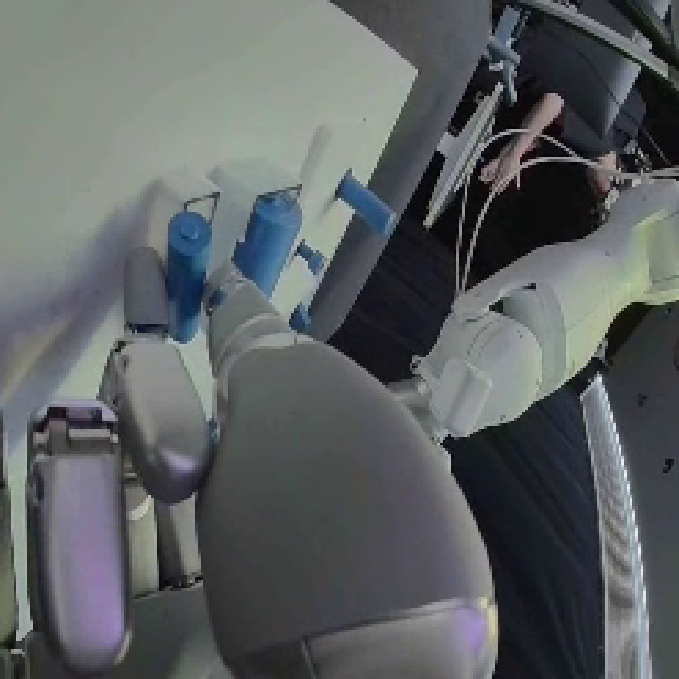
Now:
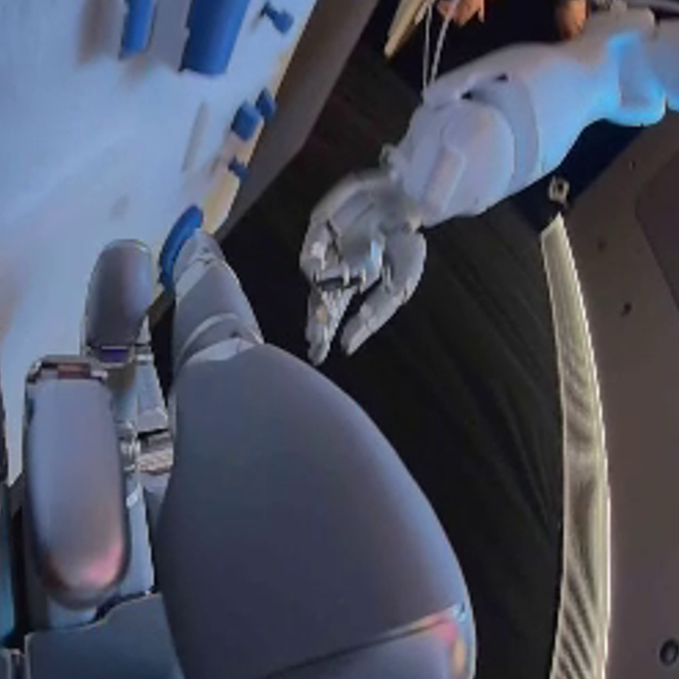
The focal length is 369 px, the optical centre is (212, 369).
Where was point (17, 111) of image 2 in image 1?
[60, 379]
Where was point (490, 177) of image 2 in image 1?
[517, 392]
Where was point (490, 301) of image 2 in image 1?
[529, 473]
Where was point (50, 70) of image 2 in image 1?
[91, 346]
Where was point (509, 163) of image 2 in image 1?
[537, 375]
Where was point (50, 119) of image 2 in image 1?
[90, 379]
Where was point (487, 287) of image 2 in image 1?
[526, 459]
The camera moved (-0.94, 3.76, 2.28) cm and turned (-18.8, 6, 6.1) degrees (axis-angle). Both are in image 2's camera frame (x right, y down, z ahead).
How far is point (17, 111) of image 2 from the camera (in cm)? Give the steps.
Same point in image 1: (60, 379)
Lens distortion: too large to triangulate
Depth ≈ 10.5 cm
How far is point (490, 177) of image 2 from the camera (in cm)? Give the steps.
Same point in image 1: (517, 392)
Lens distortion: too large to triangulate
Depth ≈ 26.7 cm
